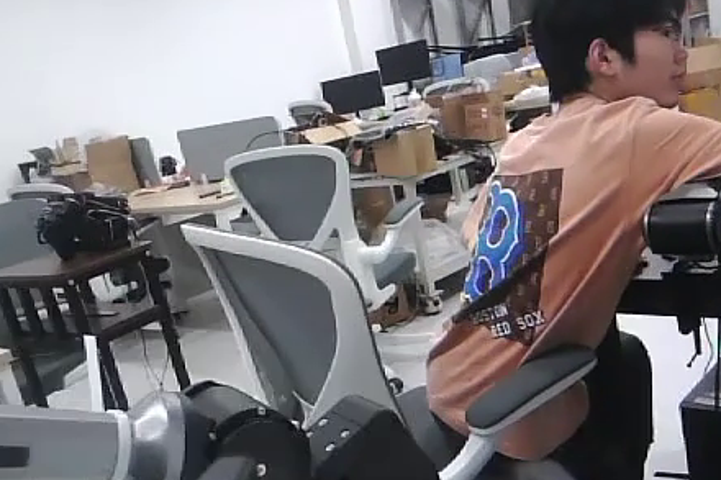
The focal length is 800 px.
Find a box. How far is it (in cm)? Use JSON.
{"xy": [407, 153], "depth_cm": 342.8}
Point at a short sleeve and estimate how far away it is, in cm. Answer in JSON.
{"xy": [682, 148], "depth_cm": 114.3}
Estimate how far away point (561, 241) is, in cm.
123.7
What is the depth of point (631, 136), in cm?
116.8
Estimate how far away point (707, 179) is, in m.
1.141
